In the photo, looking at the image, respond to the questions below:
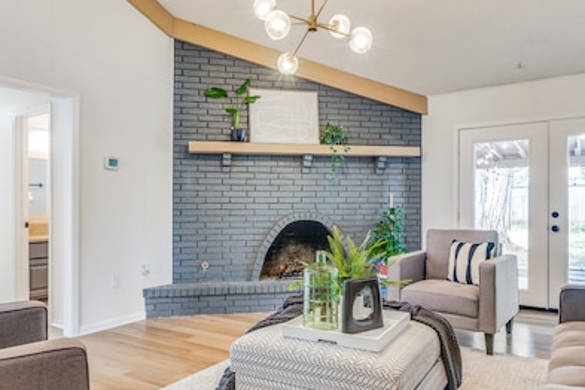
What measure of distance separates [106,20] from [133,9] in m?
0.35

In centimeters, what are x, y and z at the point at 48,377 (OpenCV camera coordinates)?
(-74, 55, 129)

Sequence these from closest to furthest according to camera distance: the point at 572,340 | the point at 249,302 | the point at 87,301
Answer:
the point at 572,340 < the point at 87,301 < the point at 249,302

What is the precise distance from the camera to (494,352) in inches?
119

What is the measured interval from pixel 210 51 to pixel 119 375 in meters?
3.26

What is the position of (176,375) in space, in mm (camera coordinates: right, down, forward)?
(-725, 1131, 2672)

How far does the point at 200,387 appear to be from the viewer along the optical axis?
8.11 feet

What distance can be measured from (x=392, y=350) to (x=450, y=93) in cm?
376

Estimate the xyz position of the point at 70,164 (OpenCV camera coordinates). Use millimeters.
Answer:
(-1801, -243, 3546)

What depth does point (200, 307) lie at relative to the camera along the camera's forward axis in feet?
13.7

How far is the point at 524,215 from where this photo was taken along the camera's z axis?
4370 mm

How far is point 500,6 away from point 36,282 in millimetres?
5066

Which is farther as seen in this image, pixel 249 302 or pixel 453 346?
pixel 249 302

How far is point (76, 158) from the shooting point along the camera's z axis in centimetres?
355

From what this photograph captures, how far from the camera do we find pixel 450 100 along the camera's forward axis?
4858mm

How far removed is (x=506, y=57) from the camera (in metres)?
4.00

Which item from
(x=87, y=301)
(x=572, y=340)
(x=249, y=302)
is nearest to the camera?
(x=572, y=340)

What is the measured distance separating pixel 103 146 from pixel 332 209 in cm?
239

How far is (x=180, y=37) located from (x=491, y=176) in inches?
139

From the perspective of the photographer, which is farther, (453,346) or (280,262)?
(280,262)

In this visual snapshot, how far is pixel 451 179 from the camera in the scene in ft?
15.8

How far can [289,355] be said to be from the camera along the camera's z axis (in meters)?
1.84

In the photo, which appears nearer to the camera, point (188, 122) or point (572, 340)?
point (572, 340)
